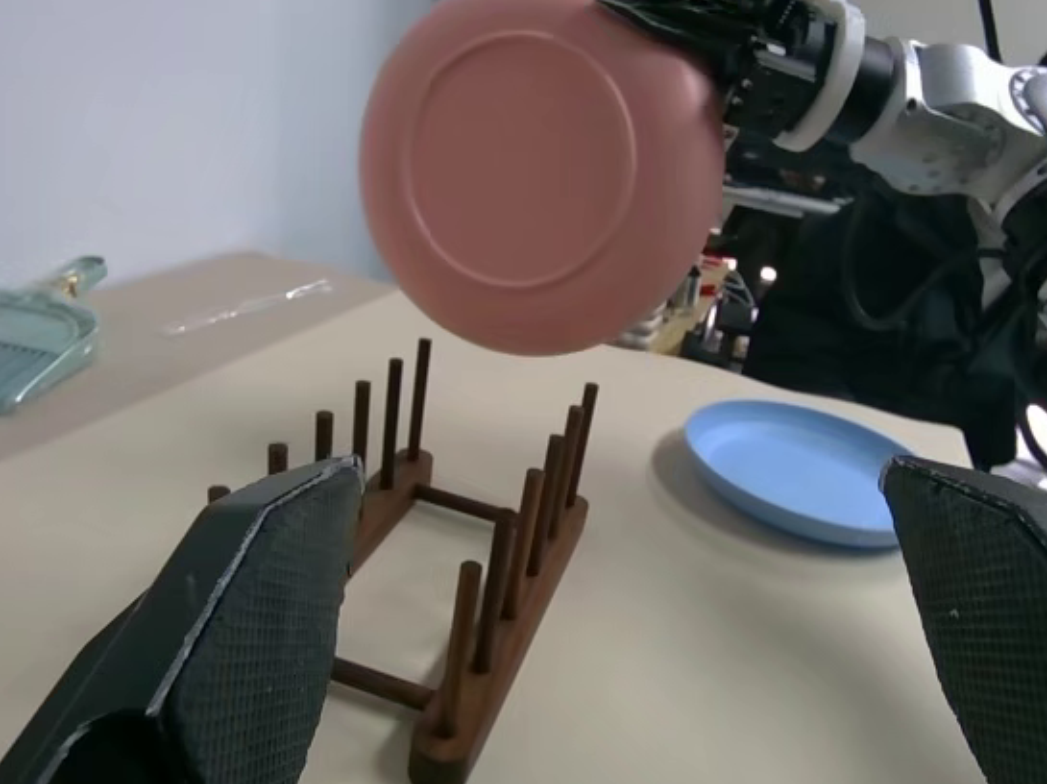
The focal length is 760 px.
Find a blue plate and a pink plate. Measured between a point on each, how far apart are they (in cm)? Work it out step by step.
Blue plate: at (798, 469), depth ~ 55.0 cm
Pink plate: at (542, 148), depth ~ 34.9 cm
Offset in the image plane ~ 24.4 cm
Depth offset = 55.0 - 34.9 = 20.1 cm
Straight-line distance = sqrt(offset in the image plane**2 + depth offset**2) = sqrt(24.4**2 + 20.1**2) = 31.6 cm
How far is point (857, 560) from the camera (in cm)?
44.5
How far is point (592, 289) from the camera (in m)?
0.361
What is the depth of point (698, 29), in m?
0.331
